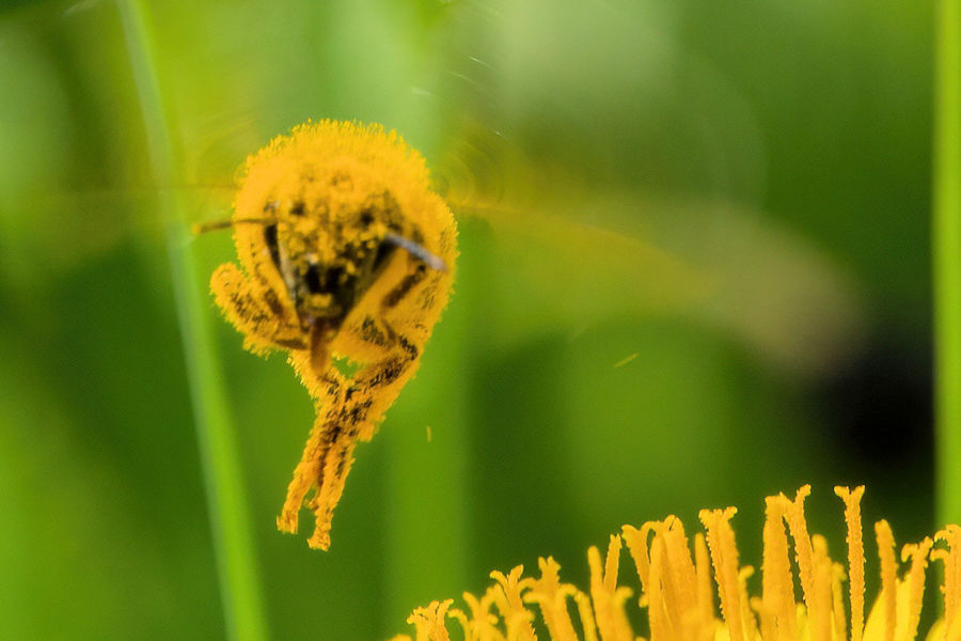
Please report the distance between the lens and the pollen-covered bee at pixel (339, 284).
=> 4.0 centimetres.
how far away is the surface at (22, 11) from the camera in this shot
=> 5.2 centimetres.
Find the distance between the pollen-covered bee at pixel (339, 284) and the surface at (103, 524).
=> 2.0 centimetres.
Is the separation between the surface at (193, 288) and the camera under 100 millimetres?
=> Yes.
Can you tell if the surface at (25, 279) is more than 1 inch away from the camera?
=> Yes.
